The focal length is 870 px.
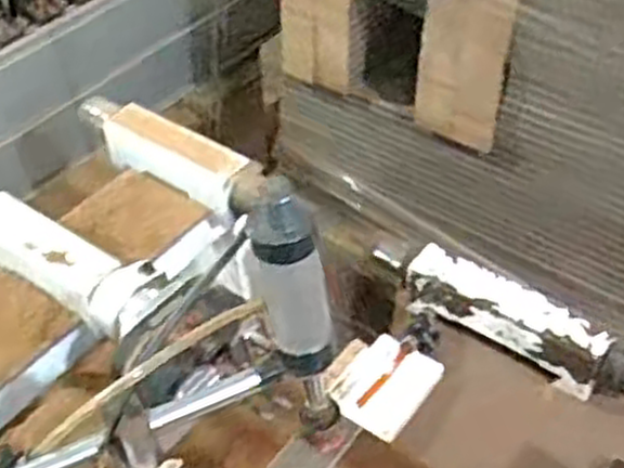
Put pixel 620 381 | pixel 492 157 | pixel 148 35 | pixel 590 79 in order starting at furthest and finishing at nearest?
pixel 148 35 → pixel 492 157 → pixel 590 79 → pixel 620 381

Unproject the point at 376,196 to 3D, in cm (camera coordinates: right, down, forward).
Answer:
(10.7, -6.2, 144.1)

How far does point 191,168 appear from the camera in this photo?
1.021m

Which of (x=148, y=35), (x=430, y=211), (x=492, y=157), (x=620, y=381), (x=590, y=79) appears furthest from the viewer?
(x=148, y=35)

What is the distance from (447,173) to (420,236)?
0.155 m

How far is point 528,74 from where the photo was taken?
3.803ft

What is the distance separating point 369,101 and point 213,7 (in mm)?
427

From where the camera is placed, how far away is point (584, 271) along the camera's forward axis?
1.276 metres

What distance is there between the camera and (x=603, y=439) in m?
0.815

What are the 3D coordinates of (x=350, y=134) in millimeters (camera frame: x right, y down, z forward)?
(62, -160, 1402)

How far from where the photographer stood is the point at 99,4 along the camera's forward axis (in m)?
1.465

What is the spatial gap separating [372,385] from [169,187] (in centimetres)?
41.4

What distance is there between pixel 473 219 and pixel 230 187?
47.2 cm

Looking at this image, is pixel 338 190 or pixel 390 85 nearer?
pixel 390 85

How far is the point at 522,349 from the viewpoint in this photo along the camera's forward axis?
0.823m

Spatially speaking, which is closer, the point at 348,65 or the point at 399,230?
the point at 348,65

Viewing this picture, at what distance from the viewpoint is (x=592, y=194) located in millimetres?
1200

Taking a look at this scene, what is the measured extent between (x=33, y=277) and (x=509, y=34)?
65.4cm

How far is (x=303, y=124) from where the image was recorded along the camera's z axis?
1.458 m

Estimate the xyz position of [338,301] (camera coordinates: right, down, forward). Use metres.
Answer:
(0.050, 0.128, 1.640)

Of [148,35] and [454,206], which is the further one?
[148,35]

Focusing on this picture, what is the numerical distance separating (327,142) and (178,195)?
437 mm

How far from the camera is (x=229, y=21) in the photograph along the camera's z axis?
160.1 cm
